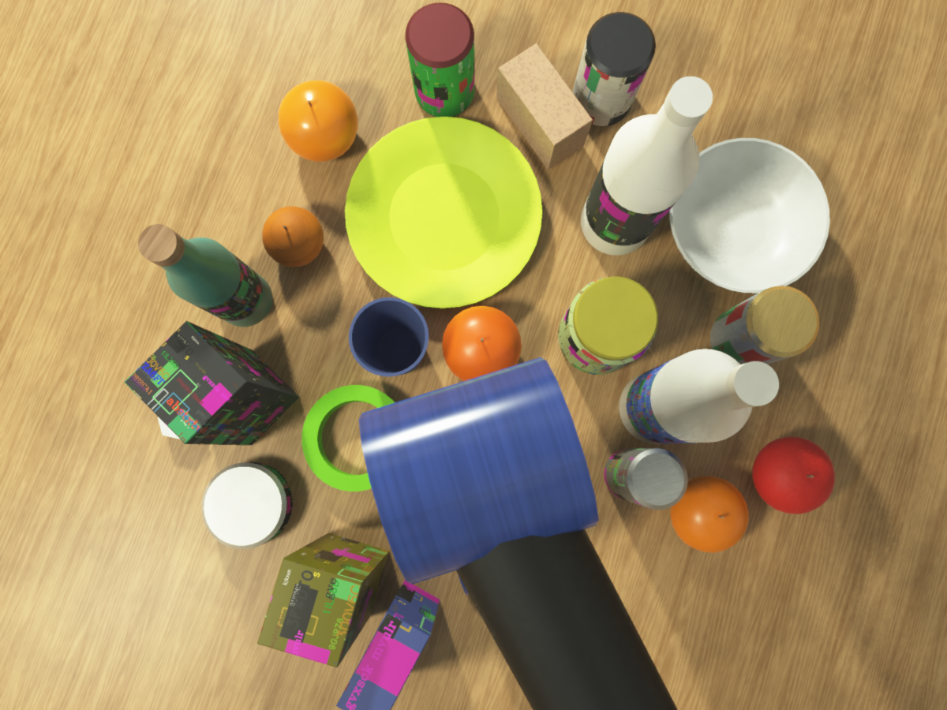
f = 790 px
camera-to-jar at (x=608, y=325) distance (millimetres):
714
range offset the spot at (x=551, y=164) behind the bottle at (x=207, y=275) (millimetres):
167
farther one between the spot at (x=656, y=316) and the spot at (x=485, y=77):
spot at (x=485, y=77)
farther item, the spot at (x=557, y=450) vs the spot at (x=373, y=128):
spot at (x=373, y=128)
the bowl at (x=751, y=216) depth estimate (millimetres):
845
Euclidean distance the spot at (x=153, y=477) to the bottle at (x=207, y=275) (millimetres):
264
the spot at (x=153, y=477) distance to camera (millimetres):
819
